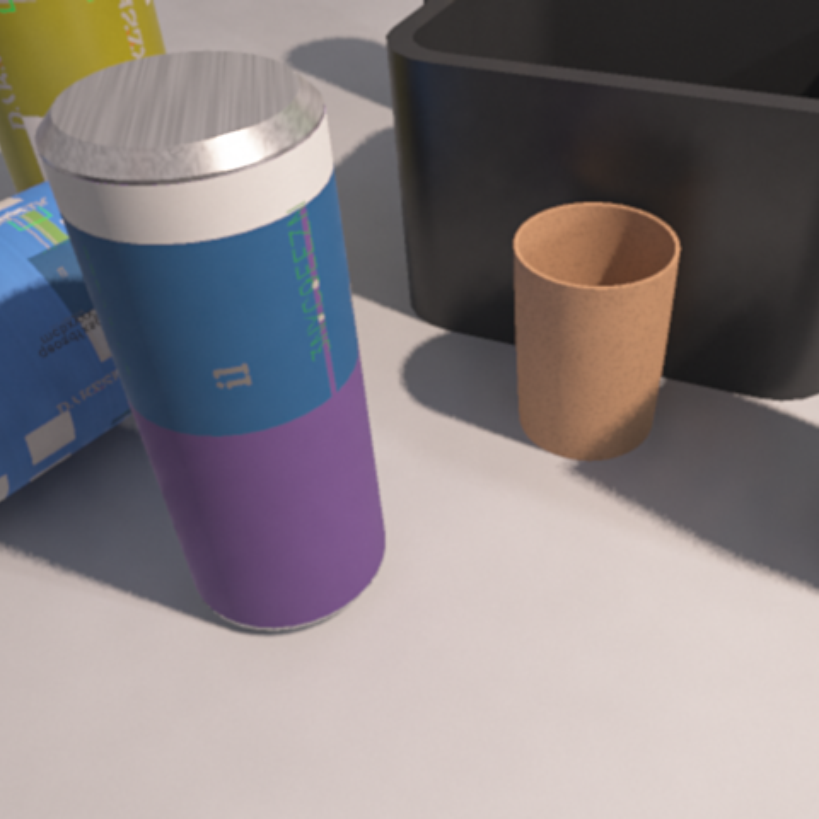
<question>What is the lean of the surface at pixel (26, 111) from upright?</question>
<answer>about 0°</answer>
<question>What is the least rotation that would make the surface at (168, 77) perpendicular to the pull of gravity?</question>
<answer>about 0°</answer>
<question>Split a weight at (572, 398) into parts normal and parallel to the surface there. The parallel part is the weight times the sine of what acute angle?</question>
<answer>about 88°</answer>
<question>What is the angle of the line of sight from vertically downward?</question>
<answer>about 49°</answer>
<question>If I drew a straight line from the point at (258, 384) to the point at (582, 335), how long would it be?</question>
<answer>about 10.1 cm</answer>
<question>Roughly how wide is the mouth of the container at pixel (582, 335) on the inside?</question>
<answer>about 4.5 cm</answer>
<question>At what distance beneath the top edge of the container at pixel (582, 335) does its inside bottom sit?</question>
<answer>about 5.6 cm</answer>
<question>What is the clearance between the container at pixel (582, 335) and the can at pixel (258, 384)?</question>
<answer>about 5.6 cm</answer>
